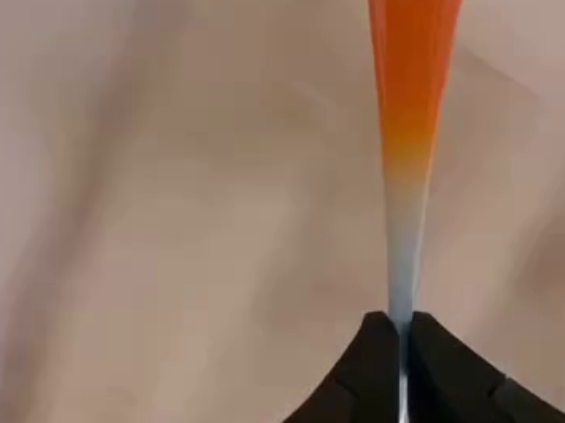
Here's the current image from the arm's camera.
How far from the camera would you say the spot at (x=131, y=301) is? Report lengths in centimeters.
Around 14.3 cm
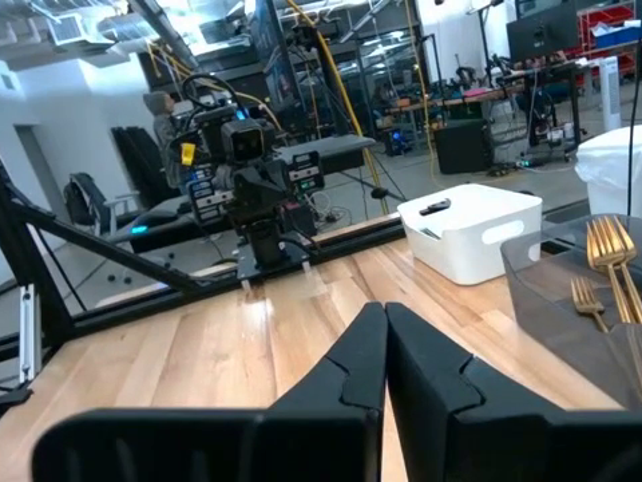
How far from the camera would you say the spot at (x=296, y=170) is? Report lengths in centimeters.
Around 60.6 cm
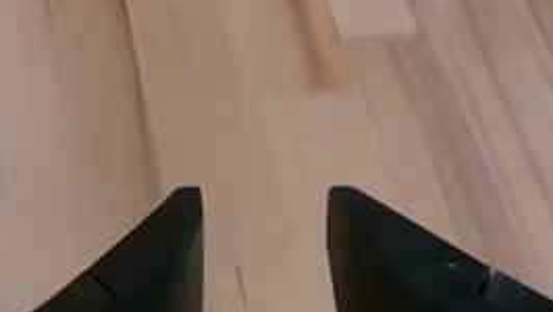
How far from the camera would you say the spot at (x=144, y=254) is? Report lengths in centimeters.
Around 7.9 cm
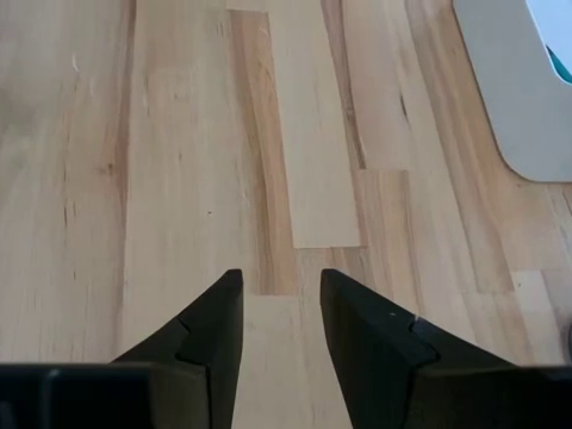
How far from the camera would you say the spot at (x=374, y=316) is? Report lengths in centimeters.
Around 7.8 cm
